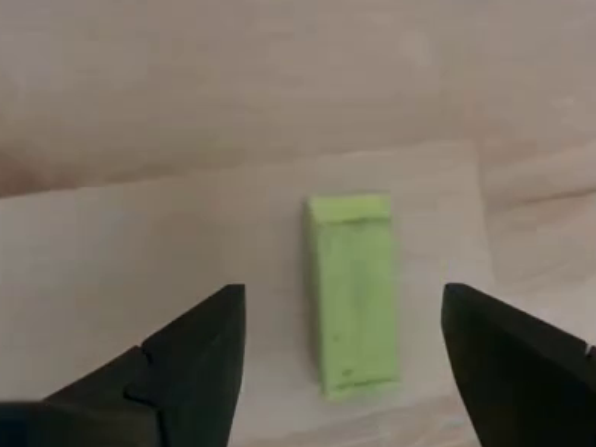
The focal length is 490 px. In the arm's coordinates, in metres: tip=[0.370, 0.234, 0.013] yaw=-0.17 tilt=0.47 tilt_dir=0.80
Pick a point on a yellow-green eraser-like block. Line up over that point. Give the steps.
Yellow-green eraser-like block: pixel (348, 219)
Where the gripper would land: (319, 293)
Error right in the image ≈ 0.008 m
Error up in the image ≈ 0.019 m
Image right, in the arm's axes = (cos(yaw), sin(yaw)) = (cos(-0.17), sin(-0.17)) = (0.986, -0.169)
Image up, in the arm's axes = (-sin(yaw), cos(yaw)) = (0.169, 0.986)
Move = error right × image right + error up × image up = 0.008 × (0.986, -0.169) + 0.019 × (0.169, 0.986) = (0.011, 0.017) m
Goal = tip + move = (0.370, 0.234) + (0.011, 0.017) = (0.381, 0.251) m
Distance to move = √(0.011² + 0.017²) = 0.02025 m
Lined up before moving (within 0.02 m)? 0.02025 ≥ 0.02, so no
